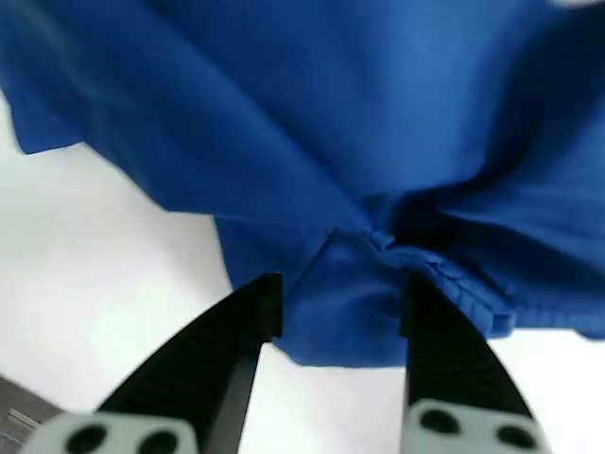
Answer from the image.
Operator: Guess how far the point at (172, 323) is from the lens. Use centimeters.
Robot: About 22.0 centimeters from the camera.
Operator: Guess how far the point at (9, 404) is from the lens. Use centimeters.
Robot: About 24.0 centimeters from the camera.
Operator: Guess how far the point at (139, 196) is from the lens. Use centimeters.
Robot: About 19.6 centimeters from the camera.
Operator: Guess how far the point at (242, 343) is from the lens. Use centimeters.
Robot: About 10.1 centimeters from the camera.
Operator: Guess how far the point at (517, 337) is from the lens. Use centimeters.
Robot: About 21.8 centimeters from the camera.
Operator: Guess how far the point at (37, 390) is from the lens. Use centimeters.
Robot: About 23.7 centimeters from the camera.
